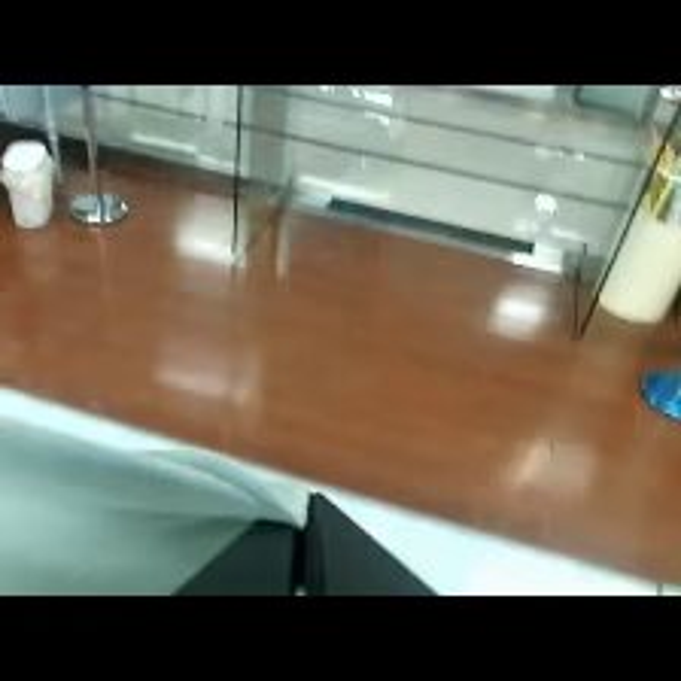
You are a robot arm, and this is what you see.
- Quick sanity check: point (348, 527) more than 20 cm out from the camera?
- No
- Determine whether point (259, 548) is positioned at a distance of less than 8 cm from the camera.
- No
- Estimate the real-world distance between point (348, 527) and point (345, 554). Answer in cm.
- Around 1.7 cm.
- Is the distance from the camera to point (345, 554) smaller than the distance from the camera to point (323, 521)?
- Yes
- distance from camera to point (262, 560), in cm?
- Roughly 14.6 cm from the viewpoint.
- Where along the depth axis is point (229, 551), counting from the camera, in cm?
- 15.2 cm from the camera.
- distance point (323, 521) and point (262, 560)
Answer in cm.
- I'd say 3.0 cm.
